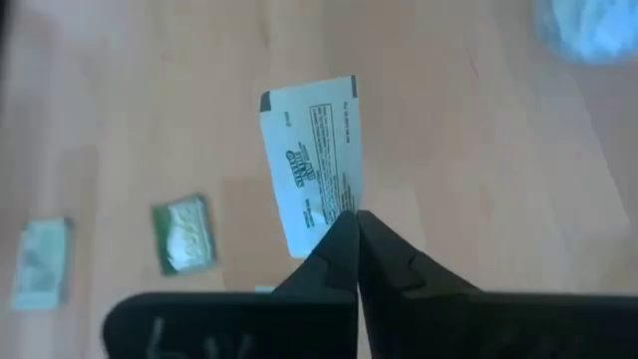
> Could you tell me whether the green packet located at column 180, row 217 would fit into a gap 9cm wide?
yes
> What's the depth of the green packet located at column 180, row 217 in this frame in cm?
23.4
